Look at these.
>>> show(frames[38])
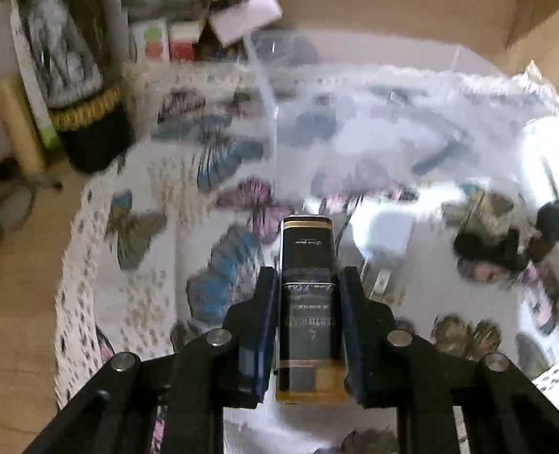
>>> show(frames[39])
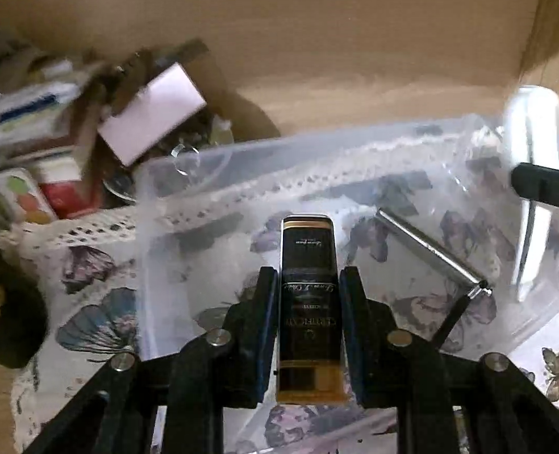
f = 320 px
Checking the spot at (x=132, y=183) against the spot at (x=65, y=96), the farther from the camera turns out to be the spot at (x=132, y=183).
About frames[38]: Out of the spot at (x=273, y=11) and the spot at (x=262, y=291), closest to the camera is the spot at (x=262, y=291).
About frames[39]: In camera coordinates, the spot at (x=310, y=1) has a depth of 8.7 inches.
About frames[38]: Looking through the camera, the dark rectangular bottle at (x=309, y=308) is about 4.5 inches away.
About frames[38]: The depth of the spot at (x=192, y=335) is 6.0 inches.
